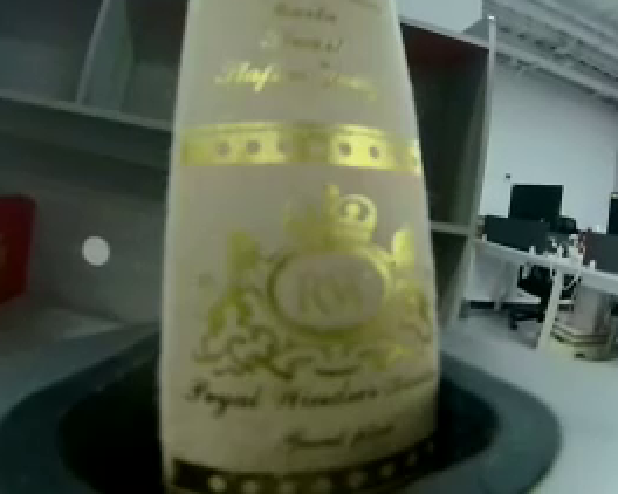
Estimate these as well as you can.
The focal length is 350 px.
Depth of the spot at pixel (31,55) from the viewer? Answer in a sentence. The depth is 44.1 cm.
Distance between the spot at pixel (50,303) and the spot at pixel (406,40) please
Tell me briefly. About 73.5 cm, straight-line.
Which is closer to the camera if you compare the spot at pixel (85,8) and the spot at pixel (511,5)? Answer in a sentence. The spot at pixel (85,8) is nearer the lens.
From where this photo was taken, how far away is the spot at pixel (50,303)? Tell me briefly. About 54.2 cm from the camera.
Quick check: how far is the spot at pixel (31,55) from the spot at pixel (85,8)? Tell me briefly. Around 13.1 cm.
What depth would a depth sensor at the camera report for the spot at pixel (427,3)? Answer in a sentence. I'd estimate 55.7 cm.
